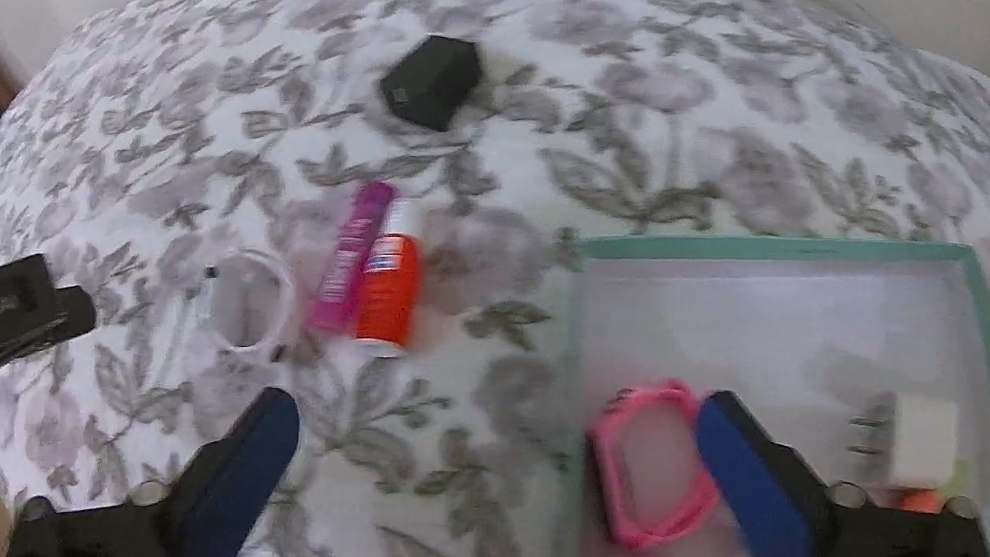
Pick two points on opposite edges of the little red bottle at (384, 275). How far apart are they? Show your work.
True size ≈ 2.6 cm
Edges: (364, 272), (419, 282)
Size in the image = √((419 - 364)² + (282 - 272)²) = 56 px
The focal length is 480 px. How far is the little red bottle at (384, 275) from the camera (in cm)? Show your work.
Distance = focal length · true size / size in the image = 480 · 2.6 / 56 = 22.3 cm
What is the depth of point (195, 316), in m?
0.232
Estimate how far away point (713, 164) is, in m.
0.244
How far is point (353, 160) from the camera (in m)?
0.272
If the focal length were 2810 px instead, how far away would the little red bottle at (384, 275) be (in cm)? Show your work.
Distance = focal length · true size / size in the image = 2810 · 2.6 / 56 = 130.5 cm
